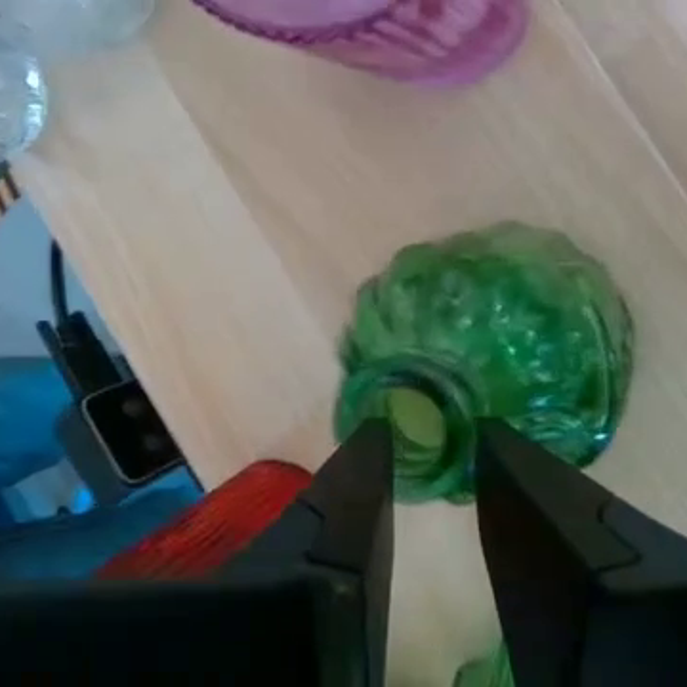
<question>Need the left-right offset of the pink vase at [376, 29] wrt the fingertips. (Unit: cm) Answer in JSON. Count right as positive.</question>
<answer>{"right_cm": -0.9}</answer>
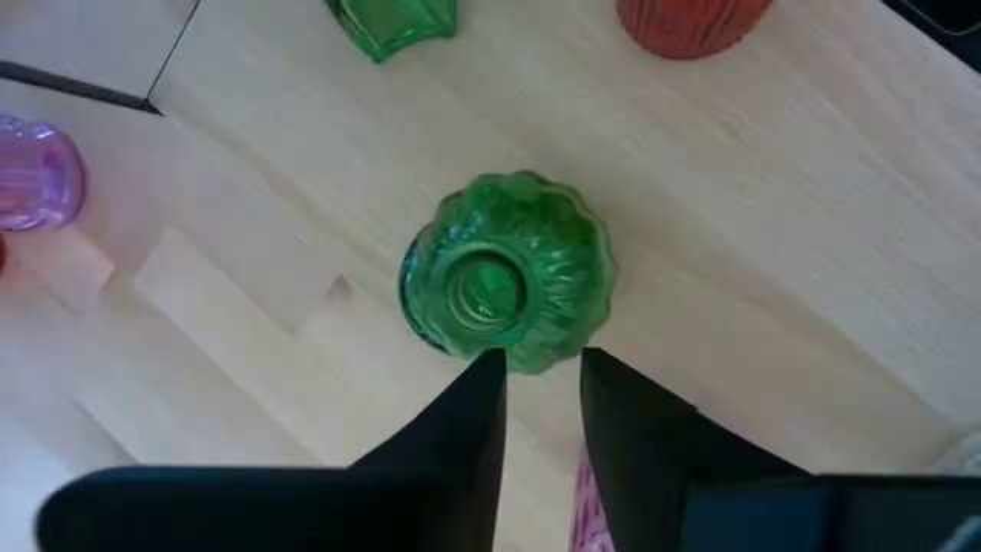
<question>Need the left-right offset of the round green vase at [509, 295] wrt the fingertips. (Unit: cm) Answer in JSON. Positive means right.</question>
<answer>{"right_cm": -0.6}</answer>
